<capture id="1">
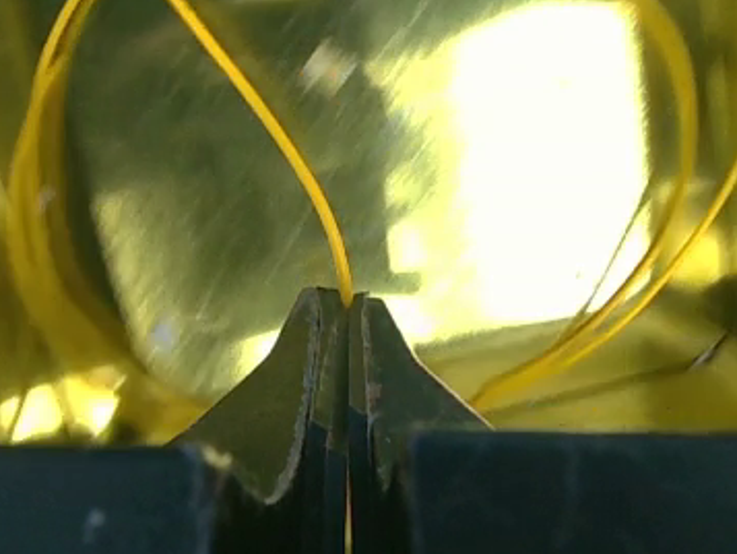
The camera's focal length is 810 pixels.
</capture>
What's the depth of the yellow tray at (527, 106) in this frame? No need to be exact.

189 millimetres

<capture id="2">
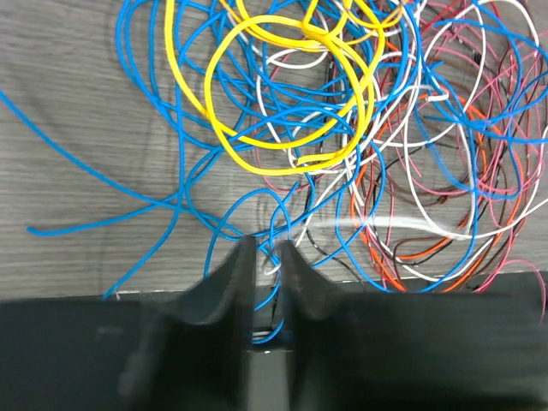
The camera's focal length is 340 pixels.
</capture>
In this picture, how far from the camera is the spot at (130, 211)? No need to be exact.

163 millimetres

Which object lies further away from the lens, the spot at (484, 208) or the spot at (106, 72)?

The spot at (484, 208)

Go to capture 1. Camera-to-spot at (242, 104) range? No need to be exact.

180 millimetres

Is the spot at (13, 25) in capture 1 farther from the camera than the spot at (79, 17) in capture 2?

Yes

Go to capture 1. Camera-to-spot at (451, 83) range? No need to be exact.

185 millimetres

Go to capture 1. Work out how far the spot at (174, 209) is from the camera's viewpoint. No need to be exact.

185 millimetres

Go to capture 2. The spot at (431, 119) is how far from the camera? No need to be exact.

219 millimetres

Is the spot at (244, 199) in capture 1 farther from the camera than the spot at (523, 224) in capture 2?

No

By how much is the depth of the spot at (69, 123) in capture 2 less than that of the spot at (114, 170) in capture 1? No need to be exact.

34 millimetres

